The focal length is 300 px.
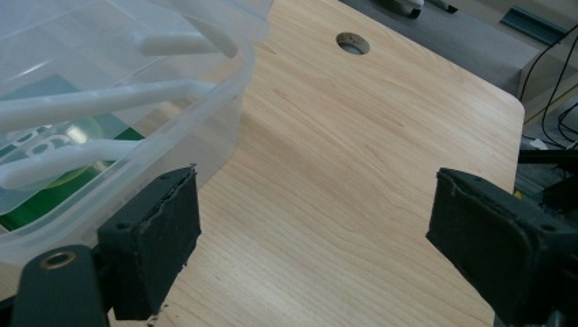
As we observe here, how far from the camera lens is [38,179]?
14.6cm

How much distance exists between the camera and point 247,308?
208 mm

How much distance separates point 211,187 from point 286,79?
160mm

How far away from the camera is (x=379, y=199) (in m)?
0.28

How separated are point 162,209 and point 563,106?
5.407 feet

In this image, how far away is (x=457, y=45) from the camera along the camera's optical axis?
1.56m

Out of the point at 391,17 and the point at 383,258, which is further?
the point at 391,17

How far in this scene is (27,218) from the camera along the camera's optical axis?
0.14m

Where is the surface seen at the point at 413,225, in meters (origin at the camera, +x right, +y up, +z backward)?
(0.114, -0.057, -0.269)

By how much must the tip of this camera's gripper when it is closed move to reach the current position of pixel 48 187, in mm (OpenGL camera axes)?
(-129, -6, -35)

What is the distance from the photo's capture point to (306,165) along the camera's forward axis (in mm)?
283

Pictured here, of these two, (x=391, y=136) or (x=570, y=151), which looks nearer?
(x=391, y=136)

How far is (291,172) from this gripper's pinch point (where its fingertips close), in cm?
16.4

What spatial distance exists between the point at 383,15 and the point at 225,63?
1549 mm

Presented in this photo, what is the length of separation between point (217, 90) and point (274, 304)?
15.3 centimetres

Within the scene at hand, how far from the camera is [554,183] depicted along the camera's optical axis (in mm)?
1116

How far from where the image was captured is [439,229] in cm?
9.3

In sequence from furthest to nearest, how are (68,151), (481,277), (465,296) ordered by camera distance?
(465,296) > (68,151) > (481,277)

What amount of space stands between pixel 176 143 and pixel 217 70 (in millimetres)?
187

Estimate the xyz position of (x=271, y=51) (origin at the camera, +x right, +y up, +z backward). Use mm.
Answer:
(-21, 138, -365)

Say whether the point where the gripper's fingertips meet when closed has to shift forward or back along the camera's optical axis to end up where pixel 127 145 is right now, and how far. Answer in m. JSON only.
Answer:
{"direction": "forward", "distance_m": 0.053}

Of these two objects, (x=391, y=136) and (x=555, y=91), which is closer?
(x=391, y=136)

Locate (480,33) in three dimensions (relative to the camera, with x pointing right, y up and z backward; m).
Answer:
(1.101, 0.745, -1.686)

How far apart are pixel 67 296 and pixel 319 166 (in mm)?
245

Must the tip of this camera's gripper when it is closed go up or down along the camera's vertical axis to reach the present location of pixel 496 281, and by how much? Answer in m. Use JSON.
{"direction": "down", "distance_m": 0.022}

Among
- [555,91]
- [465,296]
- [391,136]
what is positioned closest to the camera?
[465,296]

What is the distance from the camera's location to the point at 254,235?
23.7cm
